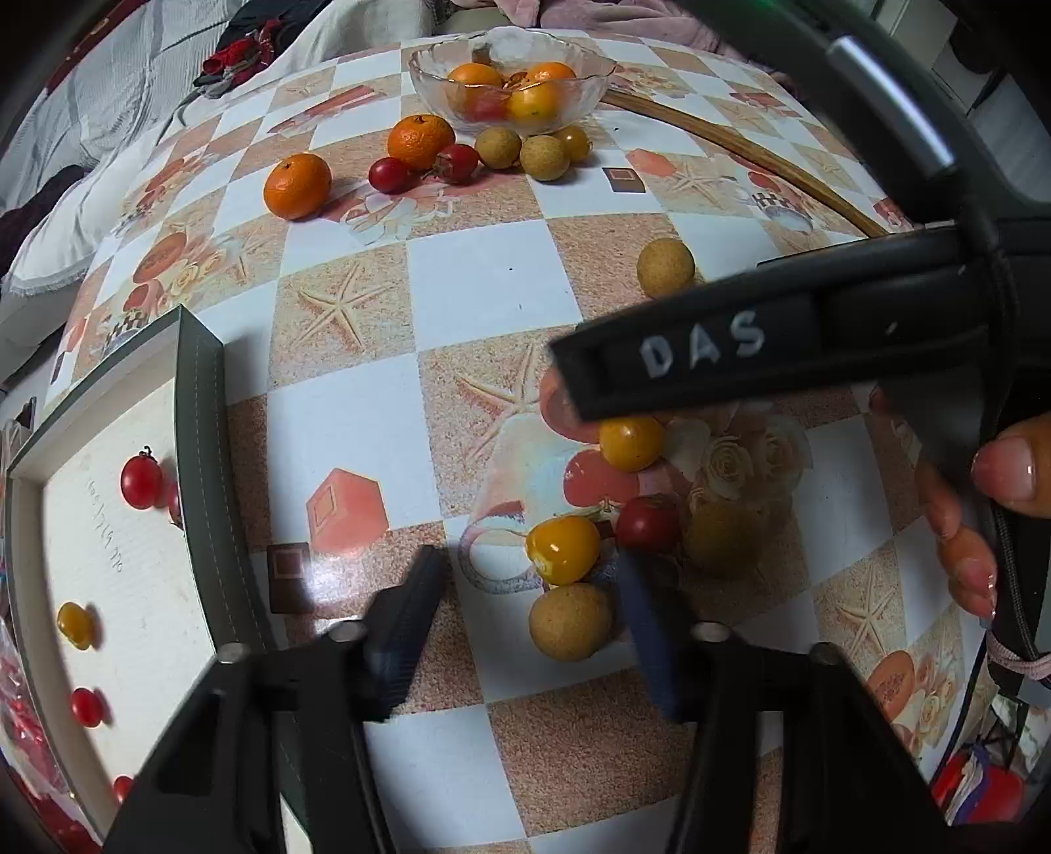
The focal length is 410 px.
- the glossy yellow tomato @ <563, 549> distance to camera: 11 cm
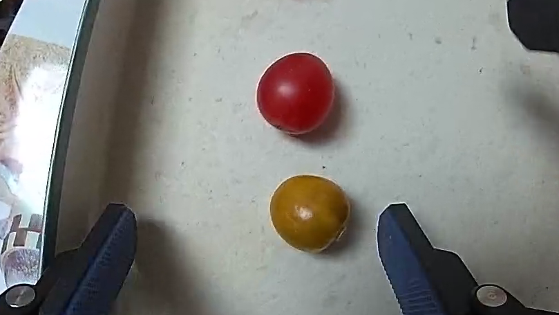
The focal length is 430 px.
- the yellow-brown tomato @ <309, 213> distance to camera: 11 cm
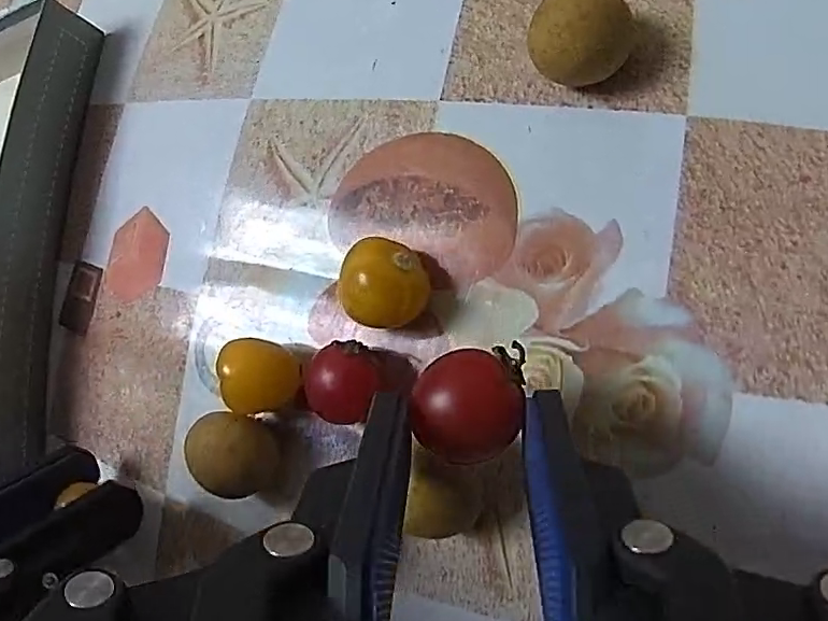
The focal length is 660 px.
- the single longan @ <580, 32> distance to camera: 15 cm
